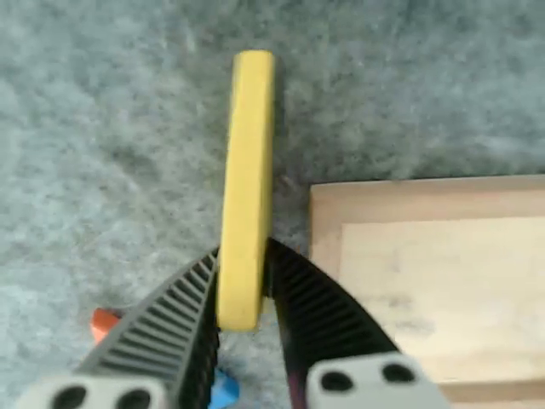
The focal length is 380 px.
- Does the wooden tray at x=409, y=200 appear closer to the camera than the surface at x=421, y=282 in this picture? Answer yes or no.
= yes
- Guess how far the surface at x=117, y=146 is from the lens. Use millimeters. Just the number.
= 113
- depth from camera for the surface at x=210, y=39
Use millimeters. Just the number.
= 98
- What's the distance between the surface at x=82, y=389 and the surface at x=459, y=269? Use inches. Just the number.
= 4.9
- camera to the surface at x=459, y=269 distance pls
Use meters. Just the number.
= 0.140
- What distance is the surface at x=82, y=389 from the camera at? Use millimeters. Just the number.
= 71
